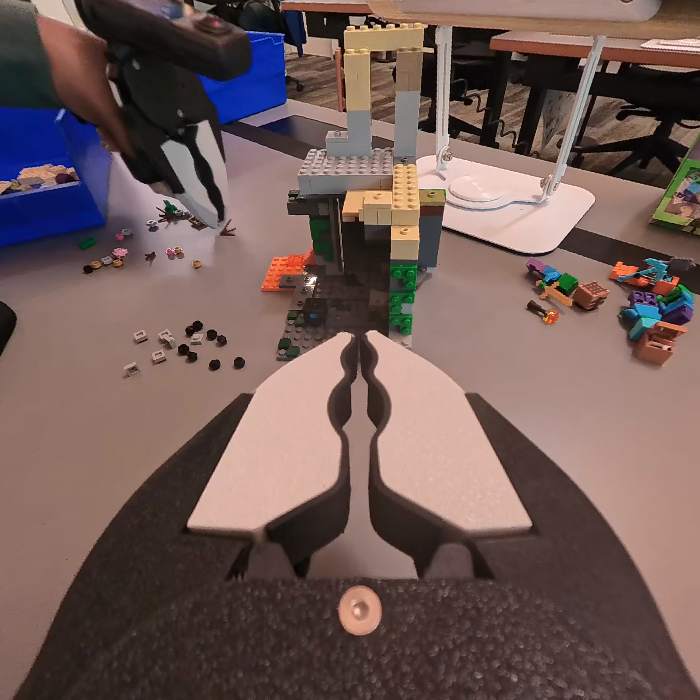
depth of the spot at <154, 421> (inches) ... 9.2
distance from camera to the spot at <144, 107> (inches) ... 11.5
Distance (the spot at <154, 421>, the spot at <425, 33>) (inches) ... 75.9
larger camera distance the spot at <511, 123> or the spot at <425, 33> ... spot at <511, 123>
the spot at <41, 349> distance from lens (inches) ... 11.3
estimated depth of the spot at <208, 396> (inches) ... 9.6
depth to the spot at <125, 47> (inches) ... 10.8
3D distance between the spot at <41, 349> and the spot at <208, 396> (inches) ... 6.1
